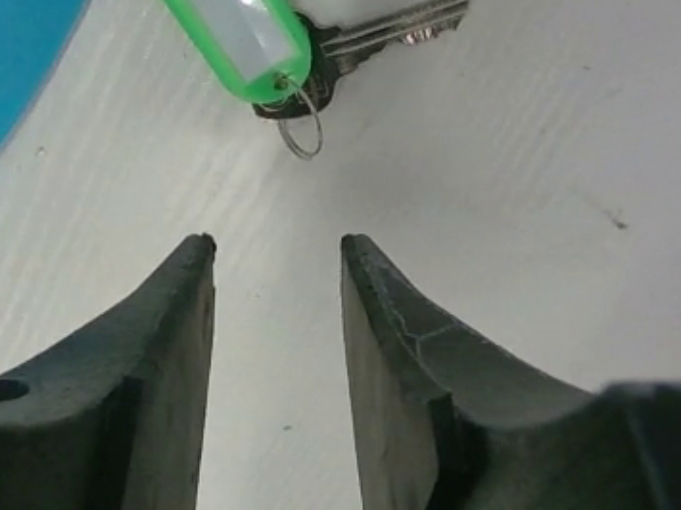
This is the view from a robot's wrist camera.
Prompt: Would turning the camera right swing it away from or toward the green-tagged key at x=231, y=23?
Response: Away from

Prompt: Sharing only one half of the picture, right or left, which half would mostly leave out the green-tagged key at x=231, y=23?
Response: Right

